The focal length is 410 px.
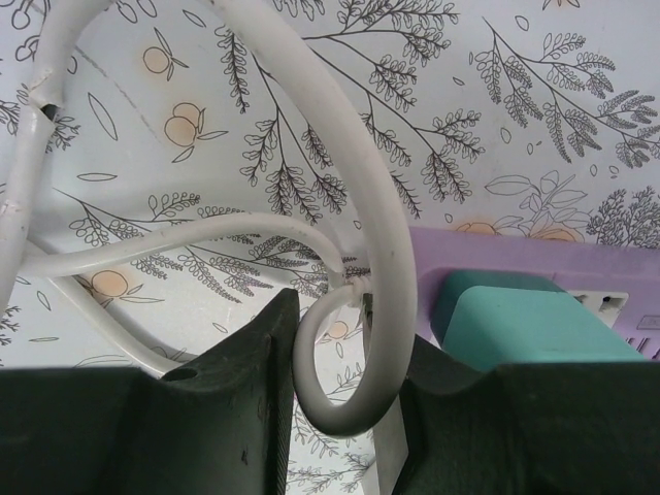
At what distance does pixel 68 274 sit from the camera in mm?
133

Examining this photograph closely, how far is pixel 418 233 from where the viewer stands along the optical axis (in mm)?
159

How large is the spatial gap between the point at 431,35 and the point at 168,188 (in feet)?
0.322

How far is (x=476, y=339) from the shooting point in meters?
0.112

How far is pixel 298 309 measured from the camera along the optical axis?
0.150m

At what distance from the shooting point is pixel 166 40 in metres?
0.113

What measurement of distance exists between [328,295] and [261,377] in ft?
0.240

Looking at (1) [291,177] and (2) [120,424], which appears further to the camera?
(1) [291,177]

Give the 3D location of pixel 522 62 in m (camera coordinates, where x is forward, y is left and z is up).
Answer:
(0.139, -0.068, 0.065)

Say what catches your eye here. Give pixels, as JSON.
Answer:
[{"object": "cable", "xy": [351, 154]}]

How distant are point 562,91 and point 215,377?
0.506ft

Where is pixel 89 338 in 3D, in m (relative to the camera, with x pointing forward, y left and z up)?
(0.149, 0.088, -0.034)

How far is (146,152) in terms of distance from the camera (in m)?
0.125

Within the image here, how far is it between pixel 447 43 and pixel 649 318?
14.1 centimetres

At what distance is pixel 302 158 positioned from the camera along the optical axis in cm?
13.7

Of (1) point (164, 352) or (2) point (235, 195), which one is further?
(1) point (164, 352)

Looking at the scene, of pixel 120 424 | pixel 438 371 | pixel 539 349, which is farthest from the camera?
pixel 539 349

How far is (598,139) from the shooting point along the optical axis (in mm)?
160
